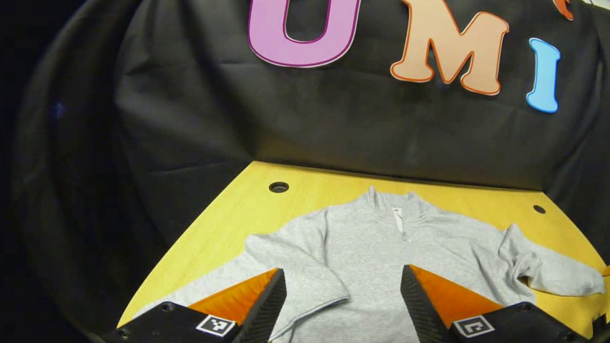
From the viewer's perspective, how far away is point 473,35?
12.23 inches

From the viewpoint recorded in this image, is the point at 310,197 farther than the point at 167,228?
No

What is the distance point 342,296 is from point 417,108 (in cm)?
46.0

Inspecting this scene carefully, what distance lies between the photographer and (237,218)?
44.2 centimetres

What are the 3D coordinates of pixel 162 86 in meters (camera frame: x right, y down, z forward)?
(-0.413, -0.263, 0.512)

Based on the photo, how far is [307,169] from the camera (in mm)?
629

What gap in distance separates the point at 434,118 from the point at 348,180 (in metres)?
0.28

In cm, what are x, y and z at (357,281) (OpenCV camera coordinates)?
(6.9, 18.2, 28.9)

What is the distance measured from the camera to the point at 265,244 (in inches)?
13.44

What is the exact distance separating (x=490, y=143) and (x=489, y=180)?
0.13 meters

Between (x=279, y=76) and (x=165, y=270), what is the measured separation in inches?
20.19

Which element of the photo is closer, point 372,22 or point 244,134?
point 372,22

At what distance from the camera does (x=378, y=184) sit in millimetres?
558

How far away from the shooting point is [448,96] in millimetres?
420

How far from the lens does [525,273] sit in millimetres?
207

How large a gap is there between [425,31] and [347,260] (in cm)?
53.3

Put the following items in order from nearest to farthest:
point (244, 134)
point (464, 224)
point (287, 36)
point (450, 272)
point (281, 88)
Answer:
point (450, 272), point (464, 224), point (287, 36), point (281, 88), point (244, 134)

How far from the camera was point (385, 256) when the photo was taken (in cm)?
32.7

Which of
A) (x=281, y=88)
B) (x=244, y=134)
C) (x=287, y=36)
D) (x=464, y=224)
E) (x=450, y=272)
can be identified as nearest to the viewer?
(x=450, y=272)

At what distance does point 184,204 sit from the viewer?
2.177 feet

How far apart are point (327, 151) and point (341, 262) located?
341 mm

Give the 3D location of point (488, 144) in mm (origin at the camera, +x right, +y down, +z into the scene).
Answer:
(454, -81, 437)

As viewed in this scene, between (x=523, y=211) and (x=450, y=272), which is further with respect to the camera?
(x=523, y=211)
